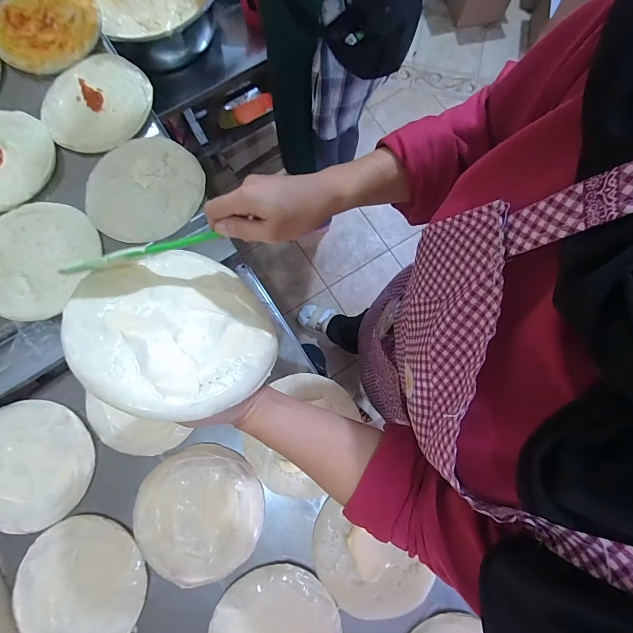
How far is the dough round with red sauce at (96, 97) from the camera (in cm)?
64.5
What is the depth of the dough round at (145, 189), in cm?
60.3
